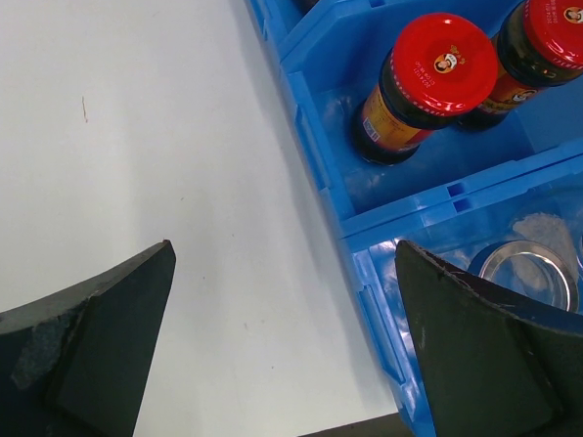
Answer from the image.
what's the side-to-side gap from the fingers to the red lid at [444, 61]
9.8 centimeters right
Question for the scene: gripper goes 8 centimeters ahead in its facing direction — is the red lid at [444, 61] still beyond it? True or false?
true
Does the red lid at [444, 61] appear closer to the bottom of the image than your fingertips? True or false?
false
